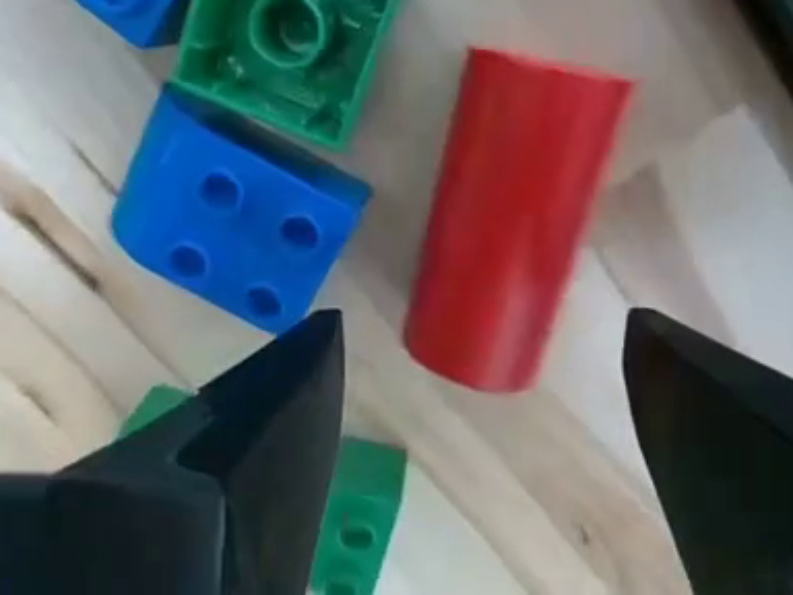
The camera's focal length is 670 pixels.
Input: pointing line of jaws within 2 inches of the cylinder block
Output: Yes
